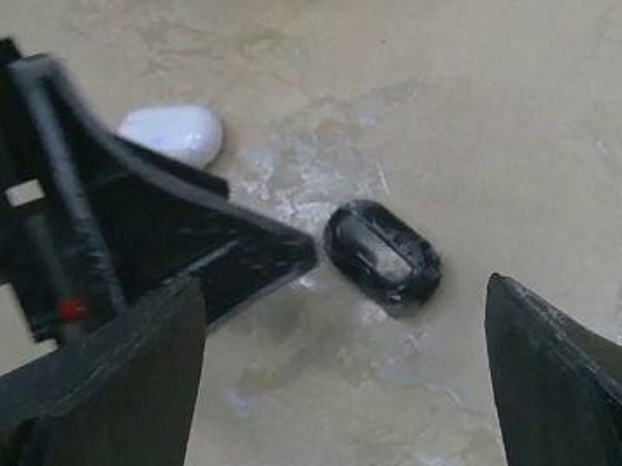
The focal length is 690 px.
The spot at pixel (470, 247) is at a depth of 13.6 inches.
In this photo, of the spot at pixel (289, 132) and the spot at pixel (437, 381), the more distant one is the spot at pixel (289, 132).
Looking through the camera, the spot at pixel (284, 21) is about 17.0 inches away.
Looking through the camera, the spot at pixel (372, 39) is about 16.0 inches away.
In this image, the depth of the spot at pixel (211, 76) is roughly 17.2 inches.
